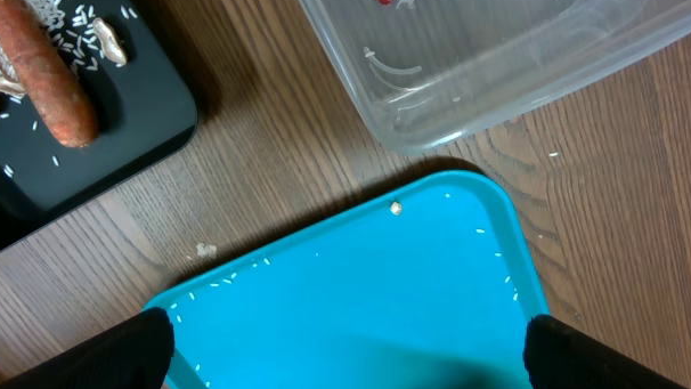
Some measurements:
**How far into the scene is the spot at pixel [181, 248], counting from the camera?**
27.9 cm

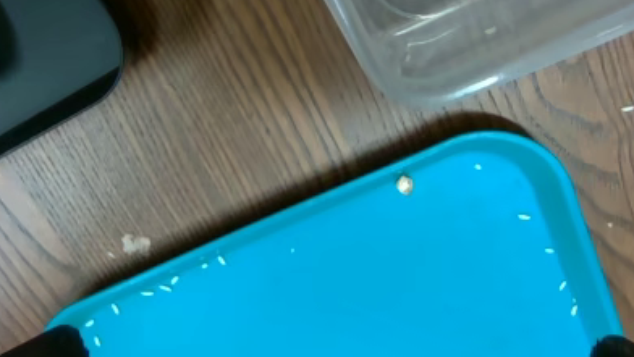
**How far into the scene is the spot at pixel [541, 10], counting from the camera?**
23.7 cm

